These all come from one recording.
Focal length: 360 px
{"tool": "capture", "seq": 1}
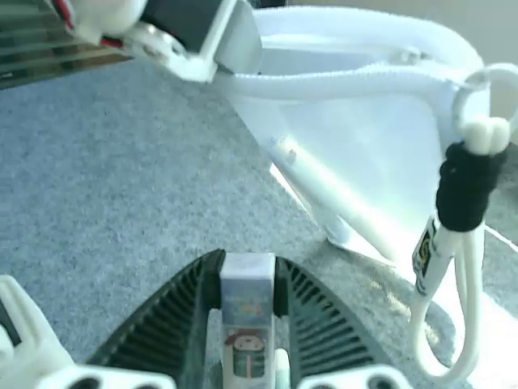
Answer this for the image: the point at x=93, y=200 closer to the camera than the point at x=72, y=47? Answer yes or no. yes
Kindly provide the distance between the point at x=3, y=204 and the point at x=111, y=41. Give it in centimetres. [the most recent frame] 31.0 centimeters
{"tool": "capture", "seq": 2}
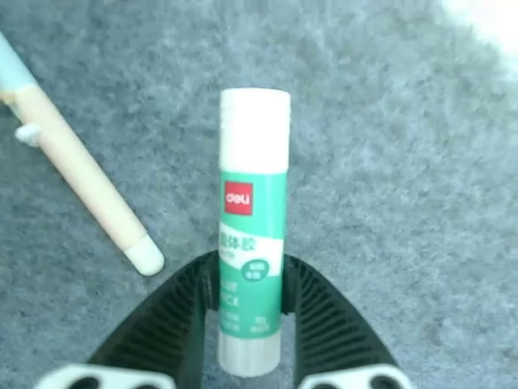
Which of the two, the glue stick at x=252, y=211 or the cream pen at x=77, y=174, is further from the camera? the cream pen
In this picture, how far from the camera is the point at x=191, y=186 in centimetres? 14.4 centimeters
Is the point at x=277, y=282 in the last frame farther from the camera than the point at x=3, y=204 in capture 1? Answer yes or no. no
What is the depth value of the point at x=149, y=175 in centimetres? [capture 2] 14.3 centimeters
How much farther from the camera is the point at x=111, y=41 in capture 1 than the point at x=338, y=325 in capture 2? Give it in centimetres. 2.4 centimeters
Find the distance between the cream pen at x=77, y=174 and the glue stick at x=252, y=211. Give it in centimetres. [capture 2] 6.6 centimeters
